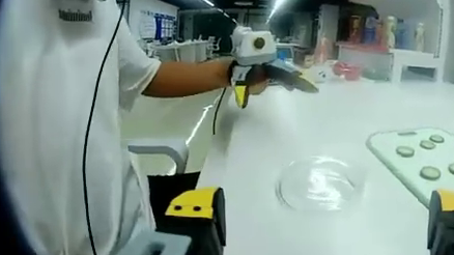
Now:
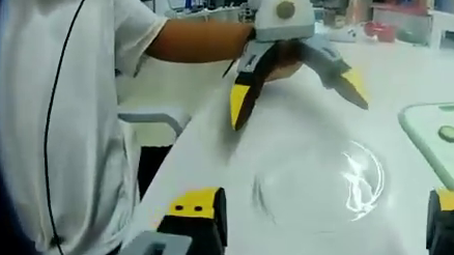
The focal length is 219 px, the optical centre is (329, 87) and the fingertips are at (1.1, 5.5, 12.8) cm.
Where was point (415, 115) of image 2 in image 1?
[377, 140]
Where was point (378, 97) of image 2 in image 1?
[346, 129]
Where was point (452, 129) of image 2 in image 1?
[406, 148]
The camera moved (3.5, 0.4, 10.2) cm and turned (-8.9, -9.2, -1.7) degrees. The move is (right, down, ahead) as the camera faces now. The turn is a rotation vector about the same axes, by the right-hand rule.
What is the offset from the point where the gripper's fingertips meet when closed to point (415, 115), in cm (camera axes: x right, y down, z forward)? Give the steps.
In image 1: (377, 140)
Lens distortion: small
Corrected for the turn = (377, 140) rotated by (8.9, 9.2, 1.7) degrees = (413, 109)
Disparity in y = 109 - 115 = -6 px, too small to triangulate
Depth by eye ≈ 28.2 cm
Right of the camera ≈ 11.6 cm
Down from the camera ≈ 3.8 cm
Offset = (right, down, depth) - fingertips = (11.6, 3.8, 28.2) - (1.1, 5.5, 12.8) = (10.5, -1.7, 15.4) cm
Between the fingers? no
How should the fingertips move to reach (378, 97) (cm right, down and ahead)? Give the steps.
In image 1: (346, 129)
Lens distortion: small
Corrected for the turn = (346, 129) rotated by (8.9, 9.2, 1.7) degrees = (381, 96)
Disparity in x = 381 - 378 = 3 px, too small to triangulate
Depth by eye ≈ 34.4 cm
Right of the camera = (x - centre x) × depth / focal length = (378 - 329) × 34.4 / 219 = 7.7 cm
Down from the camera = (y - centre y) × depth / focal length = (97 - 87) × 34.4 / 219 = 1.6 cm
Offset = (right, down, depth) - fingertips = (7.7, 1.6, 34.4) - (1.1, 5.5, 12.8) = (6.6, -3.9, 21.6) cm
Between the fingers? no
